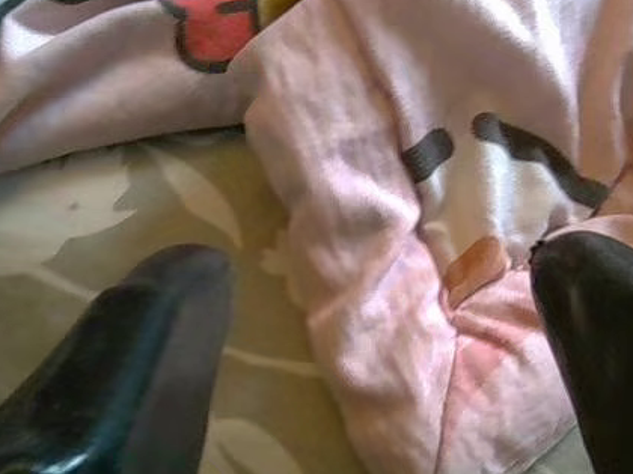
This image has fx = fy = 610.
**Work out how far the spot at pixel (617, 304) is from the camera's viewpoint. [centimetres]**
7.3

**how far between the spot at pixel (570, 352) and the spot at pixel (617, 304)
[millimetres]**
20

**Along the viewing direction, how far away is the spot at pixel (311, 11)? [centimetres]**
18.6

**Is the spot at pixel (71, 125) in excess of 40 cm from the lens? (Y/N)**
N

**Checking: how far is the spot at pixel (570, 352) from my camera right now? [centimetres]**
9.0

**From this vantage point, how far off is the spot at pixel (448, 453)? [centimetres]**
16.1

